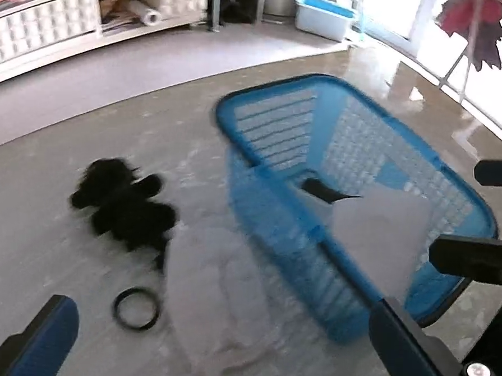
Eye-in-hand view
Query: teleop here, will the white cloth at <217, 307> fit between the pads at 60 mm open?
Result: no
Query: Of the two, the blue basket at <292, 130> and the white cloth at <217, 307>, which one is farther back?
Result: blue basket
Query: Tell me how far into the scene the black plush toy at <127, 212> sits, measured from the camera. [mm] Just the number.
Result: 327
